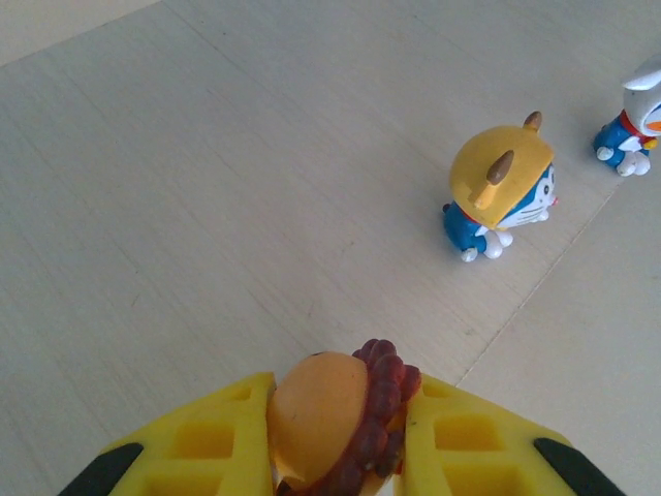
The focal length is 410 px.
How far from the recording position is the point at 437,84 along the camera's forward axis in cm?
17.4

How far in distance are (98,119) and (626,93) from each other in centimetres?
19.2

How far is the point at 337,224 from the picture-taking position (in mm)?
137

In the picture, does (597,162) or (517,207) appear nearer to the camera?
(517,207)

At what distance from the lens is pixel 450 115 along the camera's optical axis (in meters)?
0.167

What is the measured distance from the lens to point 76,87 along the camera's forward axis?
6.00 inches

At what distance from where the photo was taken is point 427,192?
14.7 centimetres

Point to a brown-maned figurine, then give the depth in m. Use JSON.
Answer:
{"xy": [325, 408], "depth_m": 0.068}

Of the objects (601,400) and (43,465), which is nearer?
(43,465)

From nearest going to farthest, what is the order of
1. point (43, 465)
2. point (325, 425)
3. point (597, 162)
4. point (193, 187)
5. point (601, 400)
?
point (325, 425) → point (43, 465) → point (193, 187) → point (597, 162) → point (601, 400)

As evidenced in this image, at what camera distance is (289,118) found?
0.514 ft

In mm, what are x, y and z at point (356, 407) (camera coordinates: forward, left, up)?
(69, -4, -27)

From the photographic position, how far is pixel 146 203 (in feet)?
0.438

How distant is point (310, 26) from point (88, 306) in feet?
0.485

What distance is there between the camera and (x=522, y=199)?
10.6cm

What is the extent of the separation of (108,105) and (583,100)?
0.198m

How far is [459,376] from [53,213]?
136 millimetres

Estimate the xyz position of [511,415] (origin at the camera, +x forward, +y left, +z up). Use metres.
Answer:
(0.070, -0.032, -0.029)
